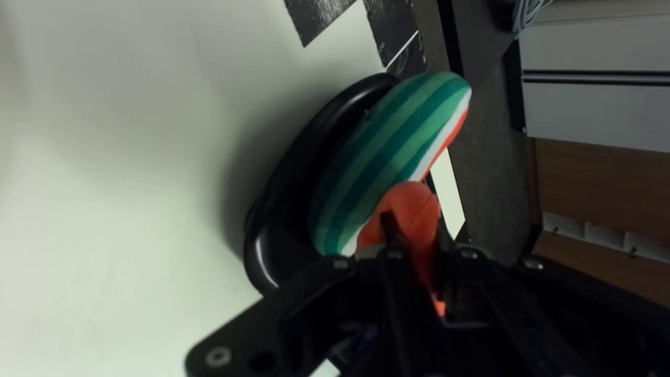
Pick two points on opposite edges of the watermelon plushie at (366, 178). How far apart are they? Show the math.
Actual size ≈ 12.1 cm
Edges: (313, 243), (454, 73)
Size in the image = √((454 - 313)² + (243 - 73)²) = 221 px
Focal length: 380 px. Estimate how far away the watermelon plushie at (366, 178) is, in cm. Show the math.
Depth = focal length × actual size / size in the image = 380 × 12.1 / 221 = 20.8 cm
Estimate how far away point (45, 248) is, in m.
0.145
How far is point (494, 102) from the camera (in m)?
2.624
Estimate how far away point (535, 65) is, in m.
2.464
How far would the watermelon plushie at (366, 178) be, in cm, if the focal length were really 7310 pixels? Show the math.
Depth = focal length × actual size / size in the image = 7310 × 12.1 / 221 = 400.2 cm
